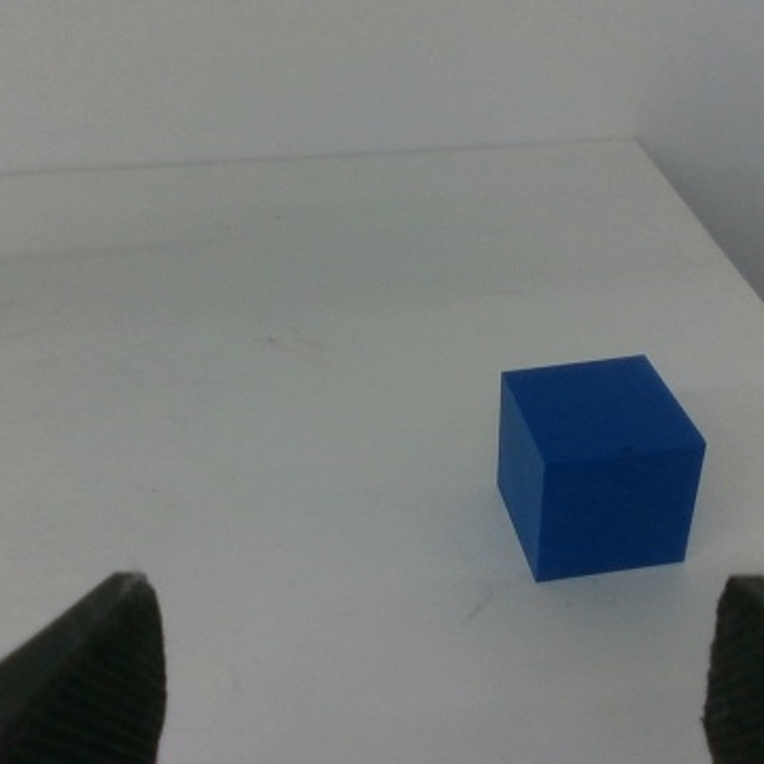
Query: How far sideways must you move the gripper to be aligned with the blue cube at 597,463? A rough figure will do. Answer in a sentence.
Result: My estimate is 5 cm to the right.
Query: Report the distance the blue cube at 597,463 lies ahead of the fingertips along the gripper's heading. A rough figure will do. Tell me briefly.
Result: Looks like 16 cm.
